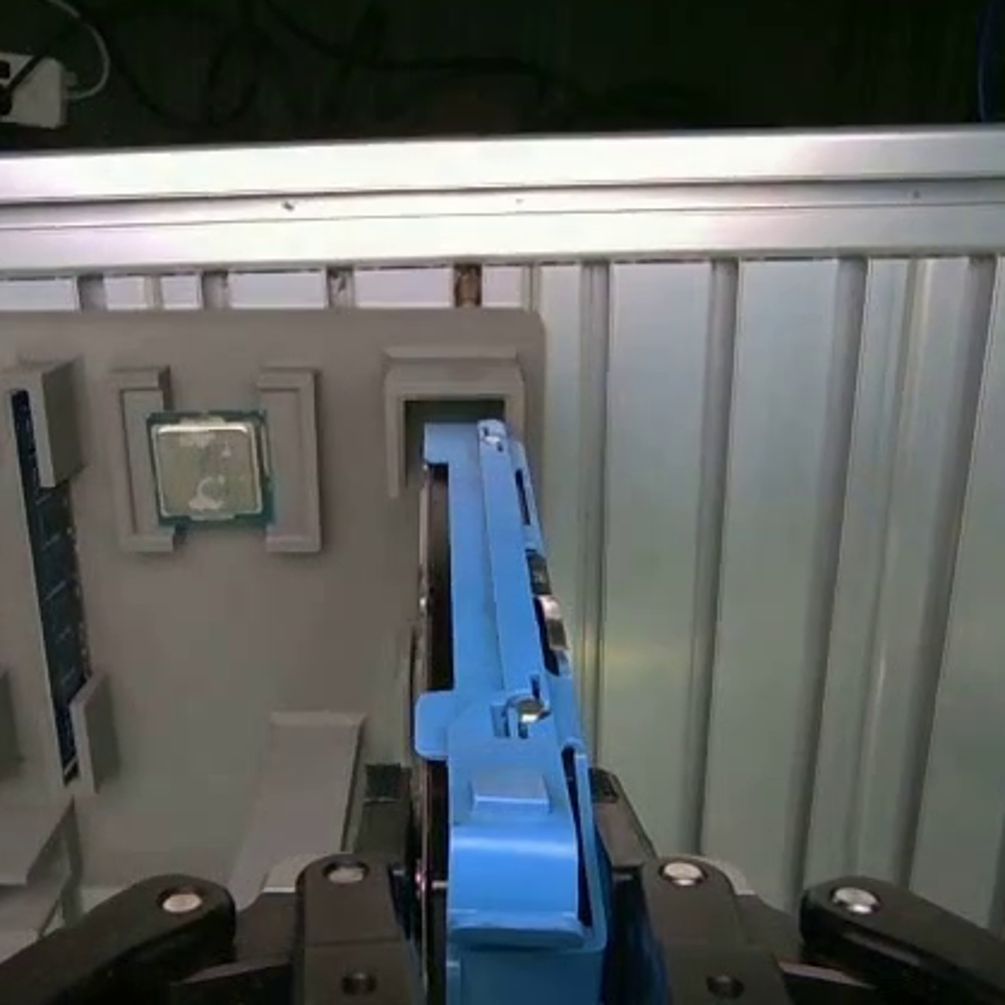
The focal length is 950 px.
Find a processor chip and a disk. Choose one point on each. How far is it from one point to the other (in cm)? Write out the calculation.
Processor chip: at (205, 468), depth ≈ 29.5 cm
Disk: at (488, 622), depth ≈ 16.3 cm
Difference in the image plane ≈ 8.4 cm
Depth difference = 29.5 − 16.3 = 13.2 cm
Total distance = √(difference in the image plane² + depth difference²) = √(8.4² + 13.2²) = 15.6 cm
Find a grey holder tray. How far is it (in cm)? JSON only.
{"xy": [274, 648], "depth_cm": 32.6}
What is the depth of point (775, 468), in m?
0.313
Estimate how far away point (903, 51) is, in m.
1.057
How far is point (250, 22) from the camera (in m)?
1.063
